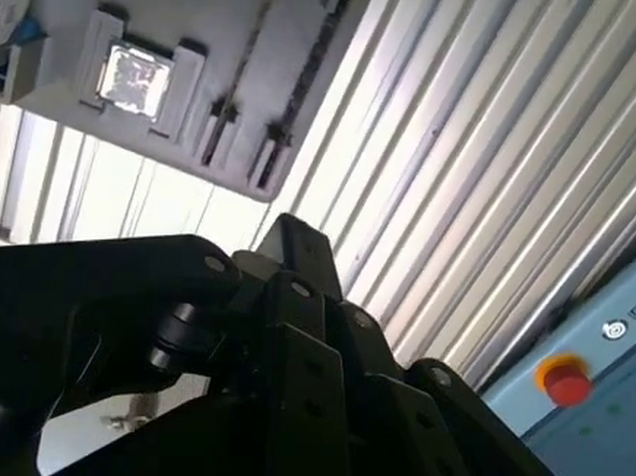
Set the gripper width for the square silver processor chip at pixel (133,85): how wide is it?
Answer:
3.5 centimeters
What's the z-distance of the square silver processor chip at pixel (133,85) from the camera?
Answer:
32.7 centimeters
